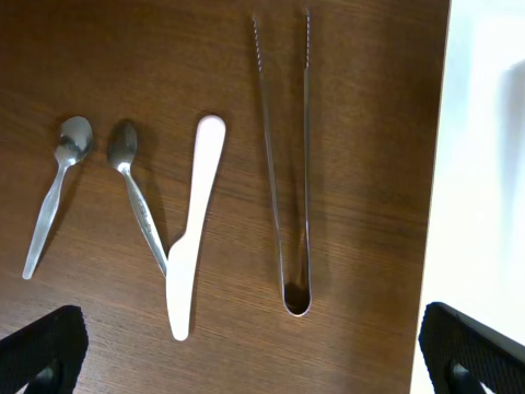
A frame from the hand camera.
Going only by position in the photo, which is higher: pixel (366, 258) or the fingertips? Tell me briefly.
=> In the photo, pixel (366, 258) appears higher than the fingertips.
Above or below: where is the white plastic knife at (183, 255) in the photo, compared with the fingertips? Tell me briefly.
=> In the photo, the white plastic knife at (183, 255) is above the fingertips.
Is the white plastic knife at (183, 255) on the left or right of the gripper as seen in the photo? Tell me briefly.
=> For the white plastic knife, it's left.
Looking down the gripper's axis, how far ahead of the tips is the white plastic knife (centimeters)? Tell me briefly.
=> Roughly 15.8 cm ahead of the tips.
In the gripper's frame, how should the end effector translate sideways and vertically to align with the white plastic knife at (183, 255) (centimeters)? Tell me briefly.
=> You'd move 5.6 cm to the left and 9.0 cm down.
